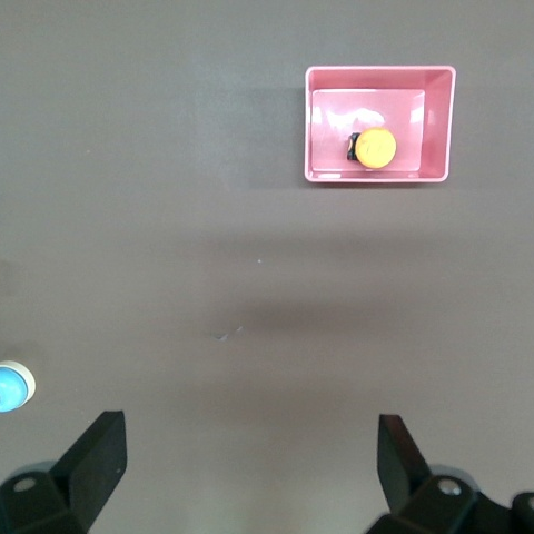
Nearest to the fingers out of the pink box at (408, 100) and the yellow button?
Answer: yellow button
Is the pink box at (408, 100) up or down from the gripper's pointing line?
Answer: up
